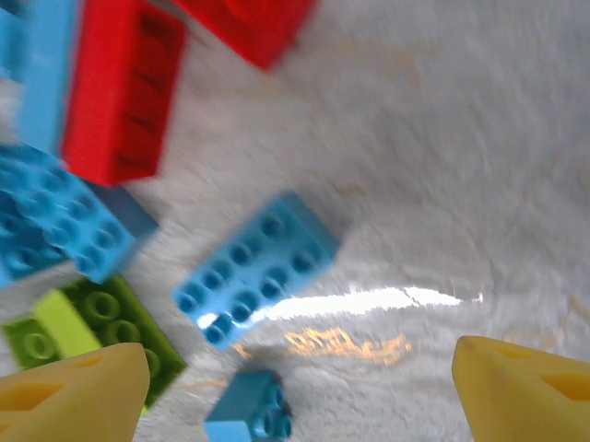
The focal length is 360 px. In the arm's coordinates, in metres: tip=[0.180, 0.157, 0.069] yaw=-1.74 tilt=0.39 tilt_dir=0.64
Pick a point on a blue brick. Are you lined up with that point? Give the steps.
Blue brick: at (258, 276)
Going straight down, the gripper lands at: (338, 283)
Offset right in the image: about -0.026 m
Offset up in the image: about 0.008 m
Image right, in the arm's axes = (cos(yaw), sin(yaw)) = (cos(-1.74), sin(-1.74)) = (-0.168, -0.986)
Image up, in the arm's axes = (-sin(yaw), cos(yaw)) = (0.986, -0.168)
Move = offset right * image right + offset up * image up = -0.026 * (-0.168, -0.986) + 0.008 * (0.986, -0.168) = (0.012, 0.024) m
New position = tip + move = (0.180, 0.157) + (0.012, 0.024) = (0.192, 0.181) m
Distance to move = sqrt(0.012^2 + 0.024^2) = 0.027 m
Lined up (within 0.02 m)? 0.027 >= 0.02, so no
